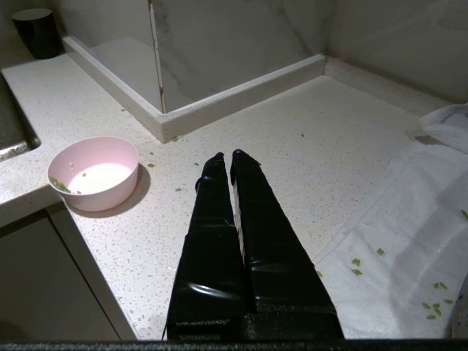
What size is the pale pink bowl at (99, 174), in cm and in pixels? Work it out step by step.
Physical size ≈ 12.2 cm
Edge pixels: (47, 174), (137, 174)
Size in the image = 137 − 47 = 90 px
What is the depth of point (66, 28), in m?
0.77
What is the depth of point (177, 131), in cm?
52.7
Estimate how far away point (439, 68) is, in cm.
53.2
